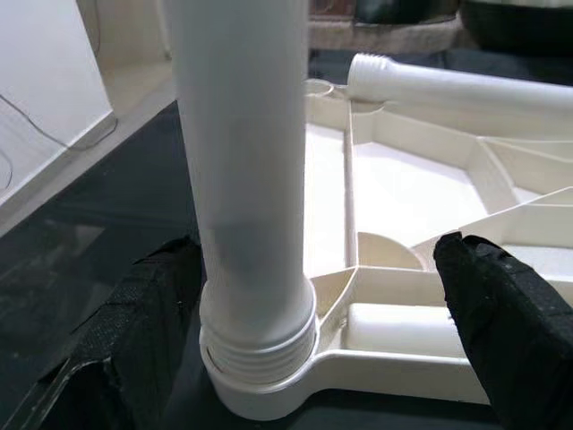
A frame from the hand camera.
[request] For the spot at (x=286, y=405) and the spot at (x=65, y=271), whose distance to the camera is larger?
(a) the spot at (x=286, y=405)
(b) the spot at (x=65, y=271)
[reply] b
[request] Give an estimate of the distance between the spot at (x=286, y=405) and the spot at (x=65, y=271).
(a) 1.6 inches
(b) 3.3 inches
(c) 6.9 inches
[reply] c
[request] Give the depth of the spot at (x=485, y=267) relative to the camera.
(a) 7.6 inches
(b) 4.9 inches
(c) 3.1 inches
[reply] c
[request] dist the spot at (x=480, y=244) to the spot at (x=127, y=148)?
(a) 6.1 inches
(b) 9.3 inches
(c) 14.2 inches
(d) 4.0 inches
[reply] c
